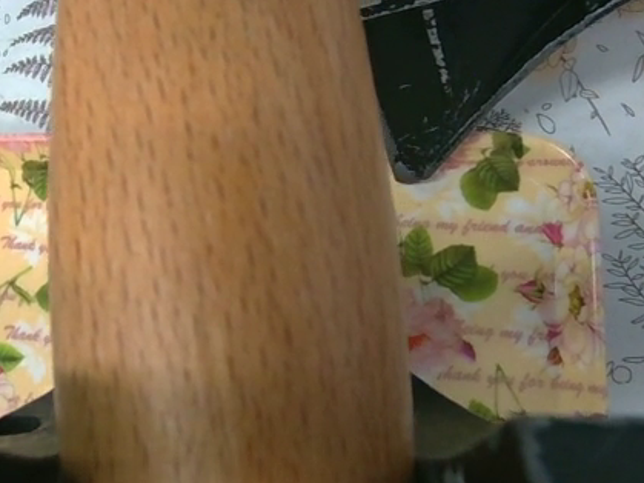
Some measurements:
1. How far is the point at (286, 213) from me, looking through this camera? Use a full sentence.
The point at (286, 213) is at a depth of 5 cm.
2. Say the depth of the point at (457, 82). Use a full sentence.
The depth of the point at (457, 82) is 20 cm.
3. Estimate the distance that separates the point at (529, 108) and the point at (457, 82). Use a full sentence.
The vector from the point at (529, 108) to the point at (457, 82) has a length of 6 cm.
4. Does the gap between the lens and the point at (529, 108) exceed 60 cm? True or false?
False
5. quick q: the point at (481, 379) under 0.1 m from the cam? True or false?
False
